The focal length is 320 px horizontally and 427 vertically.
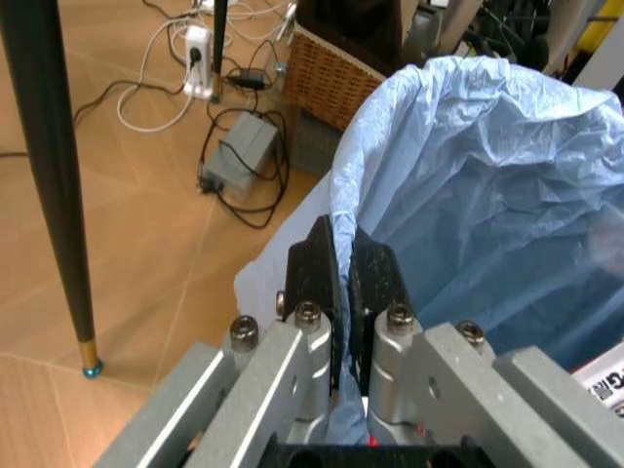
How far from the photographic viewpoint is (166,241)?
0.78m

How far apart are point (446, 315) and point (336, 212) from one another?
167 mm

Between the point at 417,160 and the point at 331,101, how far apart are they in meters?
0.80

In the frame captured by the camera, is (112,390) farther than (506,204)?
Yes

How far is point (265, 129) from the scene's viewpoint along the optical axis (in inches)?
39.09

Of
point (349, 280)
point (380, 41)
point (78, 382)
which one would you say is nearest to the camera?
point (349, 280)

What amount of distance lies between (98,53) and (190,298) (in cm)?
81.7

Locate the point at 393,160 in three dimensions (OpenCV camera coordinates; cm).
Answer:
(4.1, -2.8, 15.2)

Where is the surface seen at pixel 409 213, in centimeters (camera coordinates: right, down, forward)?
(6.0, -1.0, 18.9)

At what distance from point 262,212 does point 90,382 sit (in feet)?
1.59

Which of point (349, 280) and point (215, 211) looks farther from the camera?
point (215, 211)

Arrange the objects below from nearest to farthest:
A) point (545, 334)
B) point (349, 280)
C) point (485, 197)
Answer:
point (349, 280), point (485, 197), point (545, 334)

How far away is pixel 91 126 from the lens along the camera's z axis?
90.3 cm

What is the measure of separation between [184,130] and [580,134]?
0.99 metres

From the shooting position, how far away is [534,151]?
0.16m

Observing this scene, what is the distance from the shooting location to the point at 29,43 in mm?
272

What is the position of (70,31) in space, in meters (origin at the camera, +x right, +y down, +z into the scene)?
(-0.836, -0.539, 1.096)

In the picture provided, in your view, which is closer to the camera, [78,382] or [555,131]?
[555,131]

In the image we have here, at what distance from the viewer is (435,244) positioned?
209 millimetres

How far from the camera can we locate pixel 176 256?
0.76 metres

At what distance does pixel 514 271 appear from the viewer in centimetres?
20.5

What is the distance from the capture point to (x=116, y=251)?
734mm

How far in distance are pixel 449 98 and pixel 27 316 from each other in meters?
0.81
